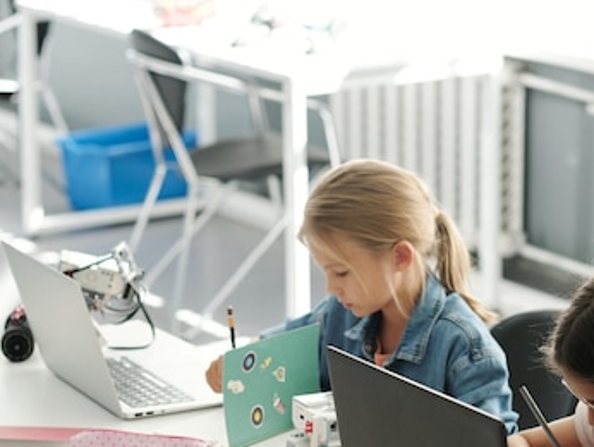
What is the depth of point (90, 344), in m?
2.68
